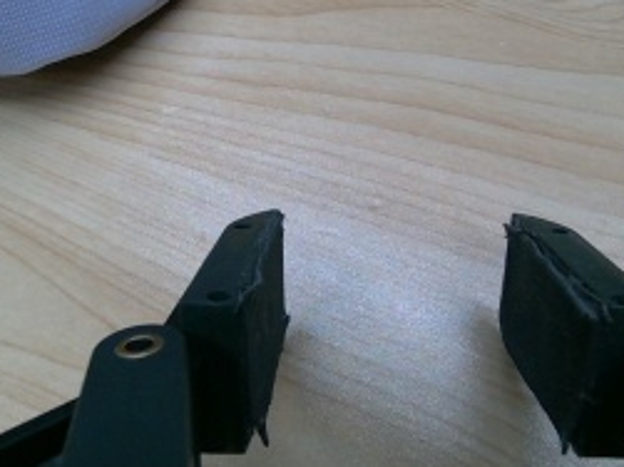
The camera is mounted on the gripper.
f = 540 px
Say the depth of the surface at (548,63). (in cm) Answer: Close to 14.7 cm.
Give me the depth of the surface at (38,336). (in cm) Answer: Around 11.7 cm.
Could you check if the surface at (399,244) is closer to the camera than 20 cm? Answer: Yes
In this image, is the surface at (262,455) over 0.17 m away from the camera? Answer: No
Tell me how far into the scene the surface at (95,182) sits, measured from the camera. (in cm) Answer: Somewhere near 13.8 cm.
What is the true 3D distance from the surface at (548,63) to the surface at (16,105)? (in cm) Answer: It's about 14.9 cm.
